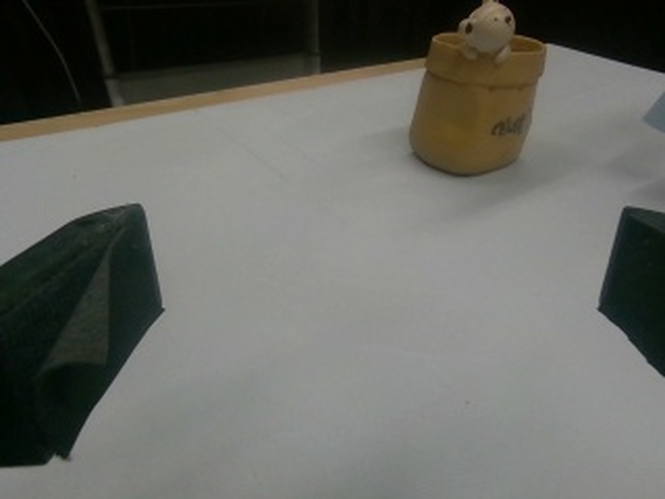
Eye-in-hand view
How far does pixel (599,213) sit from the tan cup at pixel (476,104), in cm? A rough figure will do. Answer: Looks like 10 cm.
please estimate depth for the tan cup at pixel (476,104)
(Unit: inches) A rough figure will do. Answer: Approximately 11 in.
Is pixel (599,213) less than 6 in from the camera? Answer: No
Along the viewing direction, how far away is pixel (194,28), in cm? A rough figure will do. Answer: Roughly 160 cm from the viewpoint.
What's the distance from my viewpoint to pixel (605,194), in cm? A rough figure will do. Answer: Estimated at 28 cm.
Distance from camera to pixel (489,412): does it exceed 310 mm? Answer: No
